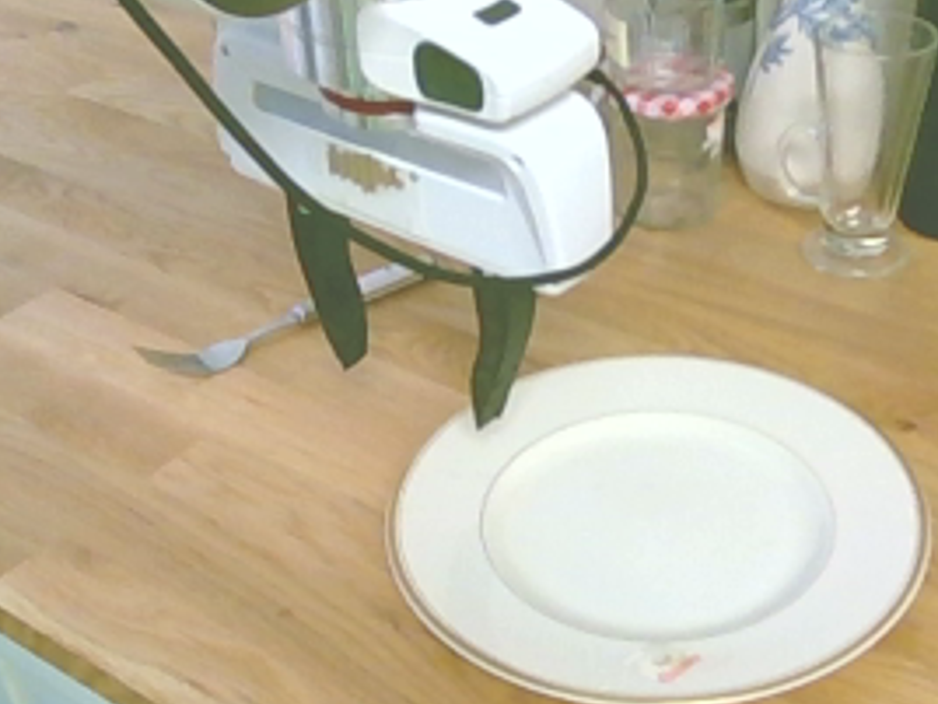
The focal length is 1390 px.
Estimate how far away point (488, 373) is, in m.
0.631
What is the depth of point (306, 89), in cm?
58.8
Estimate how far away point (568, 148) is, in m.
0.538
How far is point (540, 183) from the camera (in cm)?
53.3
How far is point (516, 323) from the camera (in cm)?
62.2
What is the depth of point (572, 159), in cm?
54.0
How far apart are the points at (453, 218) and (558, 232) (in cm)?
5.7
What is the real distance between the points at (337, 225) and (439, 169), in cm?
9.6
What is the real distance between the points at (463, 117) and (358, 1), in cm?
5.6
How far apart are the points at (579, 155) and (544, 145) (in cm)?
2.0
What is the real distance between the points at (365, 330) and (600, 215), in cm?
17.6
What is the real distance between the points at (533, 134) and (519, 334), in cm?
12.4
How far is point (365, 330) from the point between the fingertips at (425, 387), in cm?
4.3
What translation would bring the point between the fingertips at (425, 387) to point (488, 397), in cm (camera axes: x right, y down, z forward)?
3.5, 0.7, -4.1
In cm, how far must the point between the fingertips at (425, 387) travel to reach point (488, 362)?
6.6
